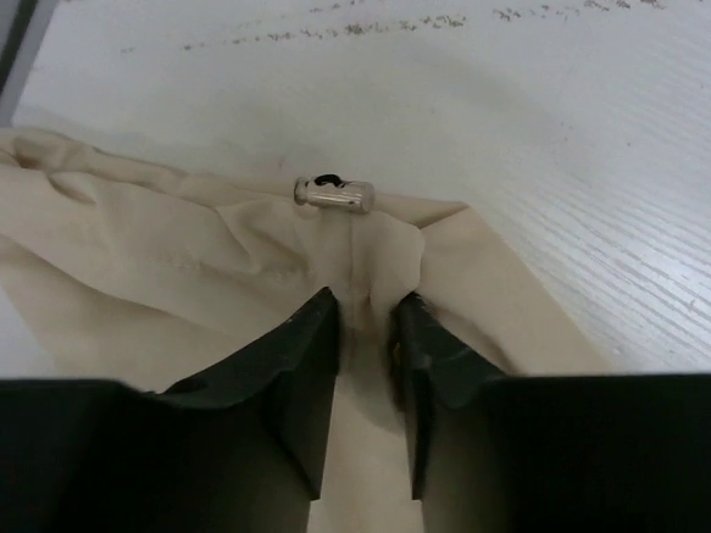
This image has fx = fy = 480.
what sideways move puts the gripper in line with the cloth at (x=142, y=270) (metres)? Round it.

left by 0.08 m

